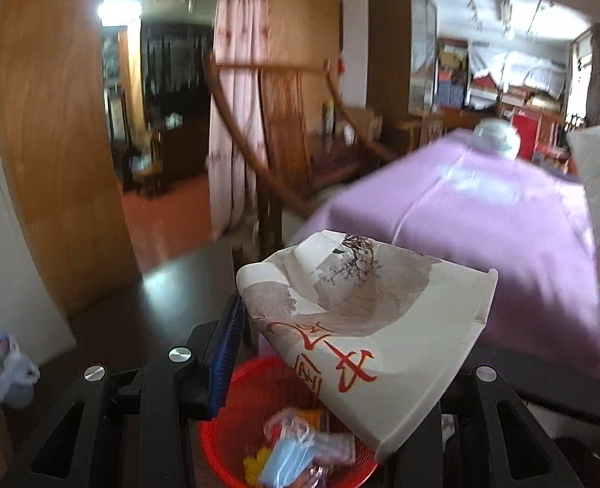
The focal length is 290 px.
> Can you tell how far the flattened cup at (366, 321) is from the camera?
0.3 ft.
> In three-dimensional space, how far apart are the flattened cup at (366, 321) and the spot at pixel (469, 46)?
19.0 ft.
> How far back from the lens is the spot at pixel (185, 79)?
10.5 ft.
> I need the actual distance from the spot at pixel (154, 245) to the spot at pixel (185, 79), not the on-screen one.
8.4 ft.
